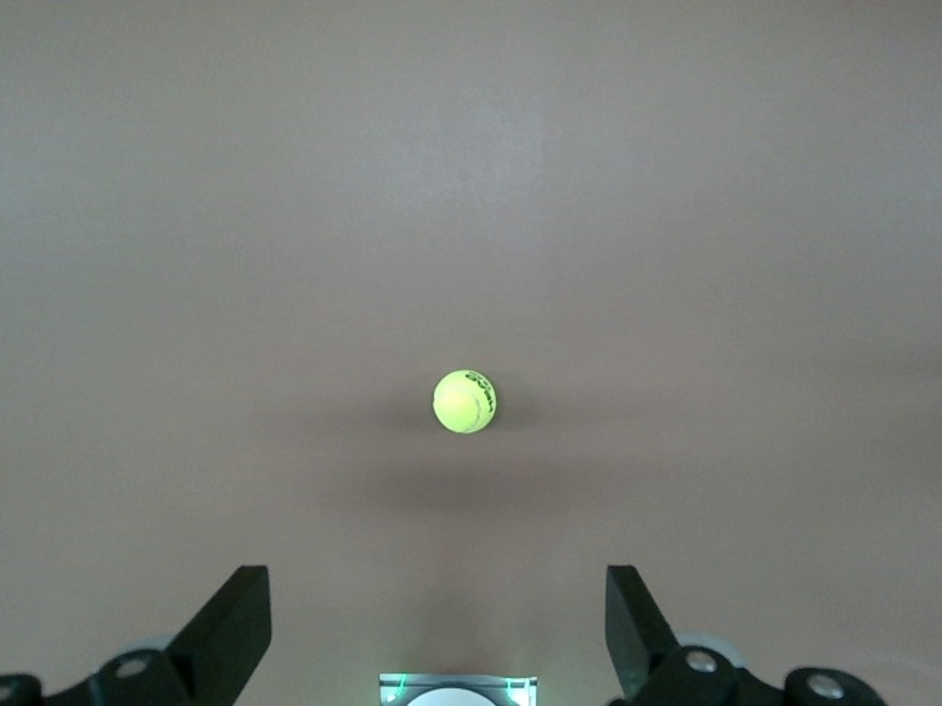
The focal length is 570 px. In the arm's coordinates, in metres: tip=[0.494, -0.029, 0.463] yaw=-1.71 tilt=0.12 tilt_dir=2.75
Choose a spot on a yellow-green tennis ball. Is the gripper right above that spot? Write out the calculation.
Yellow-green tennis ball: pixel (465, 397)
Going straight down, the gripper lands at: (478, 328)
Gap right in the picture ~ -0.013 m
Gap up in the picture ~ -0.062 m
Picture right, in the arm's axes = (cos(yaw), sin(yaw)) = (cos(-1.71), sin(-1.71)) = (-0.139, -0.990)
Picture up, in the arm's axes = (-sin(yaw), cos(yaw)) = (0.990, -0.139)
Move = gap right * picture right + gap up * picture up = -0.013 * (-0.139, -0.990) + (-0.062) * (0.990, -0.139) = (-0.060, 0.021) m
Target = tip + move = (0.494, -0.029) + (-0.060, 0.021) = (0.434, -0.008) m
Length of the move = sqrt((-0.060)**2 + 0.021**2) = 0.064 m
Lined up (within 0.02 m)? 0.064 >= 0.02, so no
